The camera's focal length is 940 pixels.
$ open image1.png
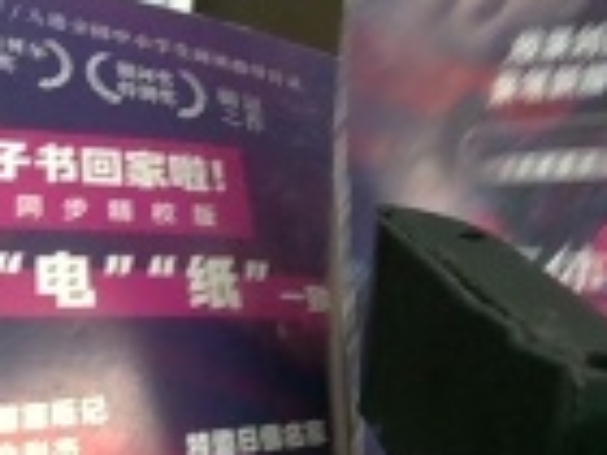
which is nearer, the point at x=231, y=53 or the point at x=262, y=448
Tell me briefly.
The closer one is the point at x=262, y=448.
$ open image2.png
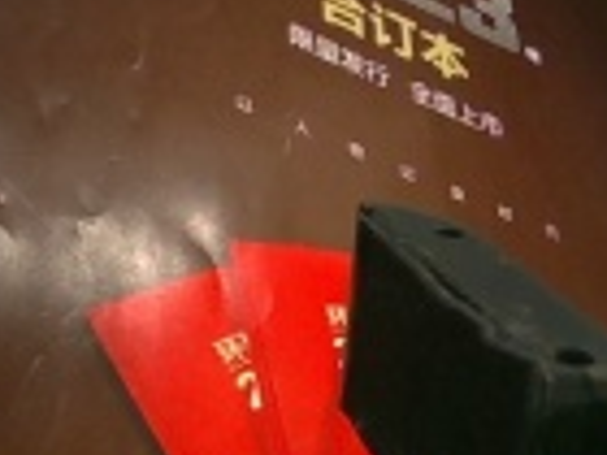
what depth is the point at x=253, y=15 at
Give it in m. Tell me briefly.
It's about 0.191 meters away.
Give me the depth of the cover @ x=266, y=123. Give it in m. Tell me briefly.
0.179 meters.
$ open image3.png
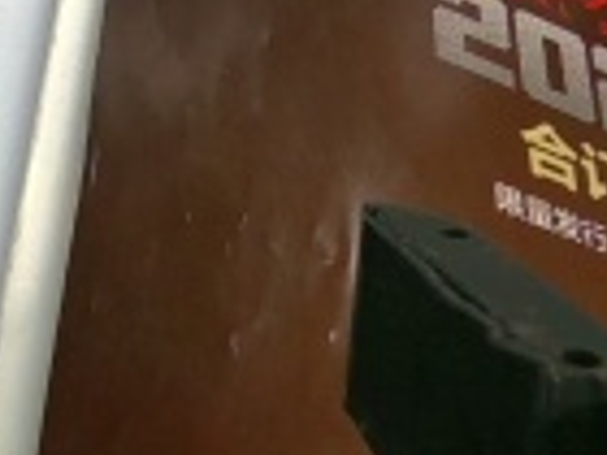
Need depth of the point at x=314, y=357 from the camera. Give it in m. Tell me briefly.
About 0.141 meters.
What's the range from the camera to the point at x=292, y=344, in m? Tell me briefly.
It's 0.139 meters away.
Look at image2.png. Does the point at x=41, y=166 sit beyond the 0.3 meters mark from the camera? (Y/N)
N.
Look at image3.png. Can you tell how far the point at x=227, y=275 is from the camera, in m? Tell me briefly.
It's about 0.138 meters away.
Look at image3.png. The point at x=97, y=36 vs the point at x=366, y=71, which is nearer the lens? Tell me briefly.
Should be the point at x=97, y=36.
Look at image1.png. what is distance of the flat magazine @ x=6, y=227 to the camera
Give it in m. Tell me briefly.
The camera is 0.171 meters from the flat magazine @ x=6, y=227.
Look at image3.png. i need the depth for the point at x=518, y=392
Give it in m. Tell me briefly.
Somewhere near 0.078 meters.
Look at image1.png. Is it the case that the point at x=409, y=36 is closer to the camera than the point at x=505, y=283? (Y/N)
N.
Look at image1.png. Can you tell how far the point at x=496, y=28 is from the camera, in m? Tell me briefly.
It's about 0.172 meters away.
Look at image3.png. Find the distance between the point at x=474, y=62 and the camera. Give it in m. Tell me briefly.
It's about 0.191 meters away.
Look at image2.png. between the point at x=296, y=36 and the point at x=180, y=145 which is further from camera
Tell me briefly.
I think the point at x=296, y=36.
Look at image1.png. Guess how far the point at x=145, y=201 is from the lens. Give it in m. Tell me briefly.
Somewhere near 0.194 meters.
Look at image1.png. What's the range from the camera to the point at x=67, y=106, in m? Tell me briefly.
Its depth is about 0.195 meters.
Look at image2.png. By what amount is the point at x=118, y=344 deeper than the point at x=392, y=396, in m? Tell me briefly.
Roughly 0.043 meters.
